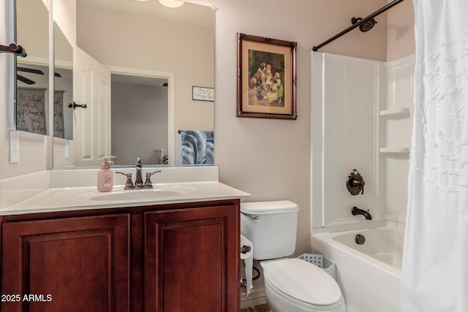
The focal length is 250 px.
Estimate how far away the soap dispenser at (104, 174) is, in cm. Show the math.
Opposite edges: (105, 156), (104, 192)
Actual size ≈ 19.0 cm
Size in pixels = sqrt((105 - 104)^2 + (192 - 156)^2) = 36 px
Distance from the camera = focal length * actual size / size in pixels = 250 * 19.0 / 36 = 131.9 cm
